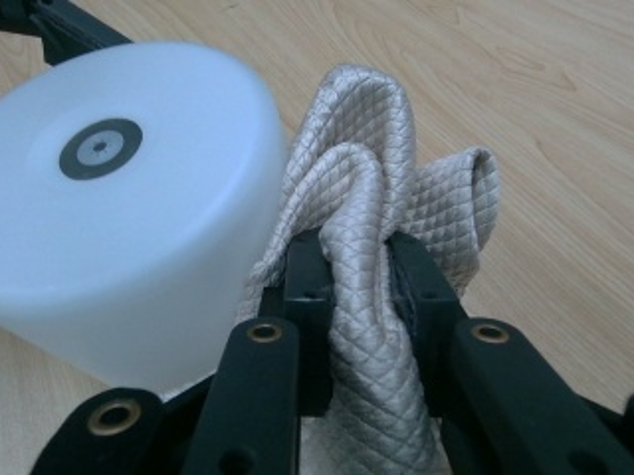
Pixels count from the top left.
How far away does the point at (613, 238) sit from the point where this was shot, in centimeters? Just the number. 19.9
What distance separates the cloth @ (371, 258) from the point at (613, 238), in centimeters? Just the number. 16.8
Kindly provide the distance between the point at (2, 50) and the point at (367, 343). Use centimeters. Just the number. 44.7
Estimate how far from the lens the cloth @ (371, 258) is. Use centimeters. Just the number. 8.7
